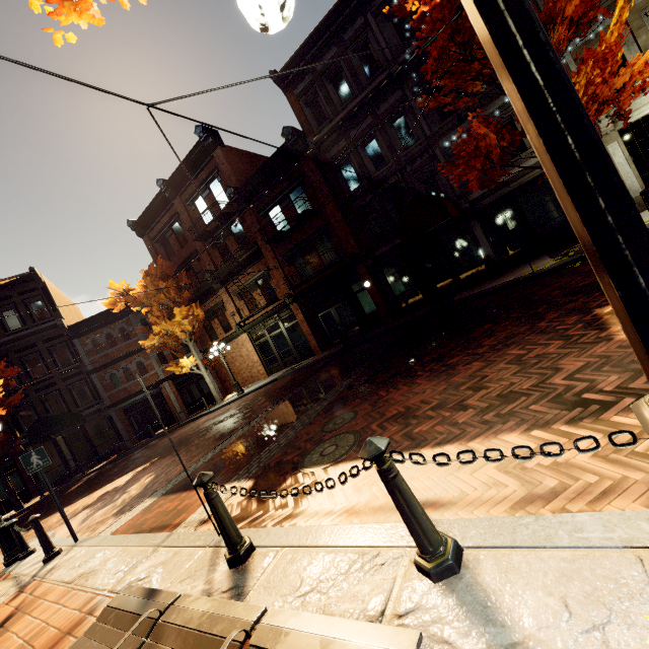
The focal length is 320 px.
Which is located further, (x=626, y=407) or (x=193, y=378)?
(x=193, y=378)

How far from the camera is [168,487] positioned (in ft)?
24.7

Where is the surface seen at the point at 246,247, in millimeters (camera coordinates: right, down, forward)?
(-4785, -4722, 20016)

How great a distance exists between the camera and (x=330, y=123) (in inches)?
658

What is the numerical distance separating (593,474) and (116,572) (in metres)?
5.32

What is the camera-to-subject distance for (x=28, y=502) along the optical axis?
2034cm

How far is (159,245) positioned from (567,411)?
89.9ft

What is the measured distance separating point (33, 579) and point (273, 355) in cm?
1674

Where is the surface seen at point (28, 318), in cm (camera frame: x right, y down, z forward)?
(-2064, -39, 2266)

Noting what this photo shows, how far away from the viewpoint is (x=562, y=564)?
1.63 metres

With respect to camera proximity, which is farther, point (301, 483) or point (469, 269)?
point (469, 269)

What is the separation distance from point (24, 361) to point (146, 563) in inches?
1019

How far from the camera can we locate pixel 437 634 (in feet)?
5.25

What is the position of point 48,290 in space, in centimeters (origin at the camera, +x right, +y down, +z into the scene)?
(-1995, -245, 2342)

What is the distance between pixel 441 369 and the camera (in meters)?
6.05

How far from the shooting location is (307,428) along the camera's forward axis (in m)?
6.63

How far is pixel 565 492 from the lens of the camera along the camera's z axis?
86.7 inches

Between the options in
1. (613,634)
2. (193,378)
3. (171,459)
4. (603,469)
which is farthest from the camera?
(193,378)

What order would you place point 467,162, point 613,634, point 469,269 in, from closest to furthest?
point 613,634
point 467,162
point 469,269

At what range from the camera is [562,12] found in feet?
25.9

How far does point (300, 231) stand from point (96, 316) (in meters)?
16.9

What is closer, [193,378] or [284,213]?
[284,213]

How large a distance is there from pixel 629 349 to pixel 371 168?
49.7 feet
